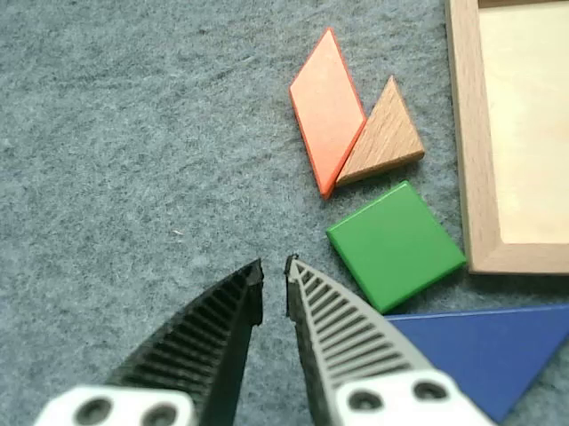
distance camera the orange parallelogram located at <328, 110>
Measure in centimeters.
Depth: 15.7 centimeters.
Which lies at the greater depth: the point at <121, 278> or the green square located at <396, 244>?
The farther one is the point at <121, 278>.
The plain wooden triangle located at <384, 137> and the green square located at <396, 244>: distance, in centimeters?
About 4.1 centimeters apart.
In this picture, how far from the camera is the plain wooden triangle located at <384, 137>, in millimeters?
Roughly 150 millimeters.
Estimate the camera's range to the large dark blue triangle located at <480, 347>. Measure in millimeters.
Somewhere near 127 millimeters.
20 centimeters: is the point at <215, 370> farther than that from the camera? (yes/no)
No
